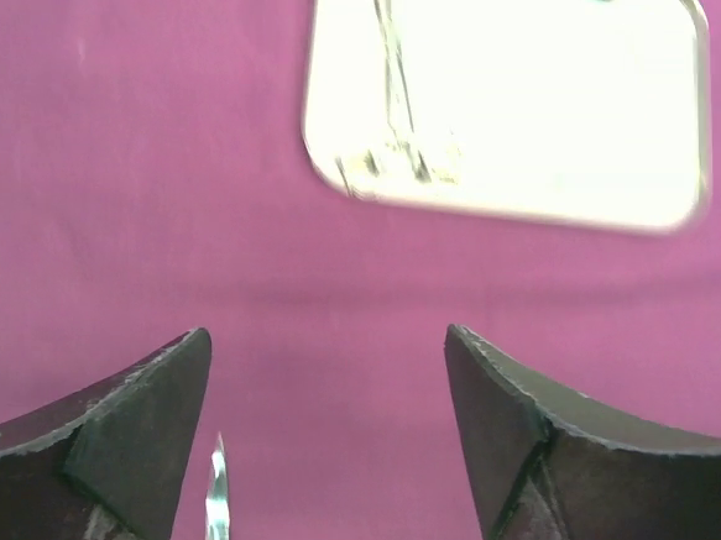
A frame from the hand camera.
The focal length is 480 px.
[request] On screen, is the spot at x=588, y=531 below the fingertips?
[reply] Yes.
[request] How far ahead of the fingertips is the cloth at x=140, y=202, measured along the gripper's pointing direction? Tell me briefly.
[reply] Around 4.2 in forward.
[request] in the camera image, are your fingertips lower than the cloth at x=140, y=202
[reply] Yes.
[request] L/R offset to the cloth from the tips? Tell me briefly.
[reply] About 4.0 in left.
